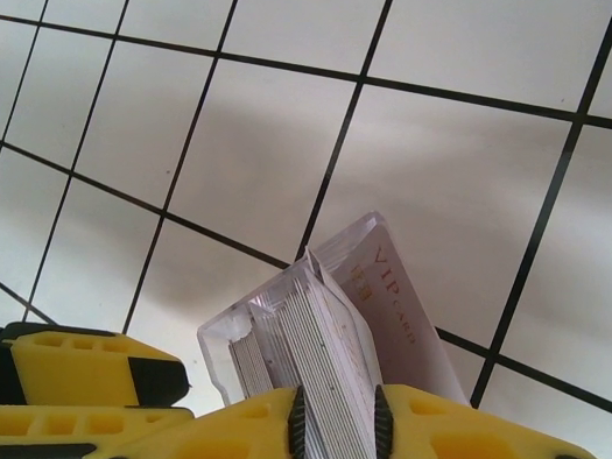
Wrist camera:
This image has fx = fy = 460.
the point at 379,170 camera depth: 21.5 cm
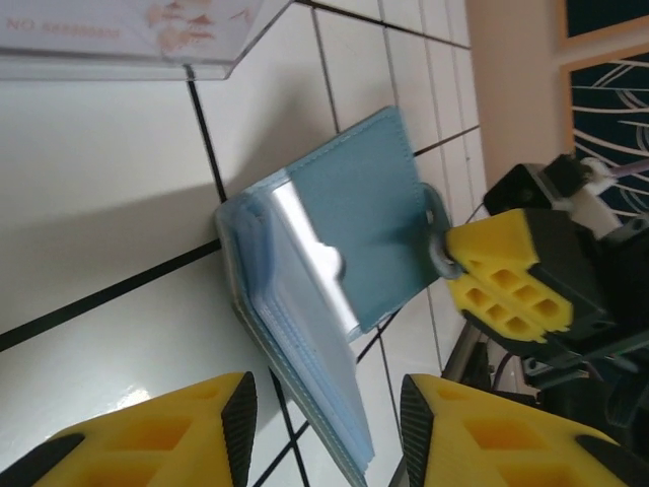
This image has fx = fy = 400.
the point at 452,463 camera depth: 6.2 cm
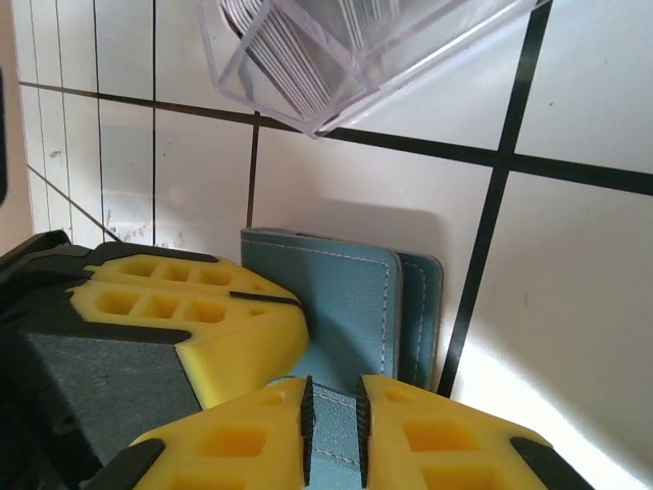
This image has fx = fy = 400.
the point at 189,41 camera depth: 18.9 cm
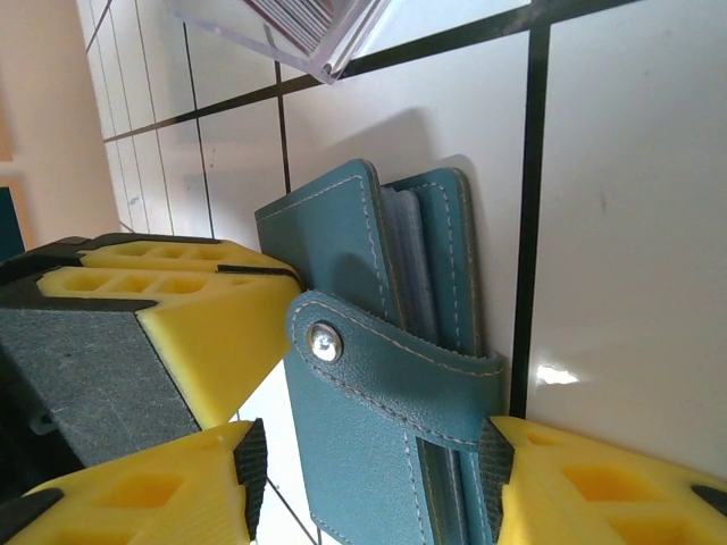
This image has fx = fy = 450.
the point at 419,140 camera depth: 10.1 cm
